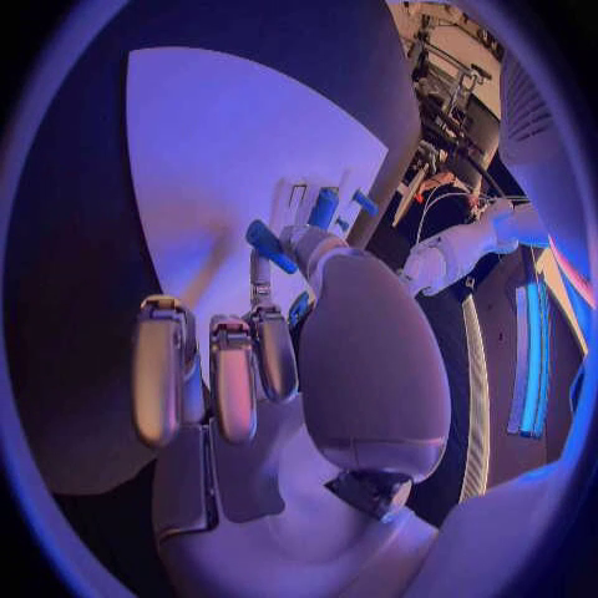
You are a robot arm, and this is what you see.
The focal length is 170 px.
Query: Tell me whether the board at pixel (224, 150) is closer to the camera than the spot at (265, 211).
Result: yes
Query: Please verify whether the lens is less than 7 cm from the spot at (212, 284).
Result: no
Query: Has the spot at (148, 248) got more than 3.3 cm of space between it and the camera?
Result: yes
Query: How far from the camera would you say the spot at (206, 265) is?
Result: 12.4 cm
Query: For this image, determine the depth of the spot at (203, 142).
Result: 6.8 cm
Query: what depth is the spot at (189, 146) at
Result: 6.4 cm
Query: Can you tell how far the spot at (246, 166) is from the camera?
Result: 9.8 cm
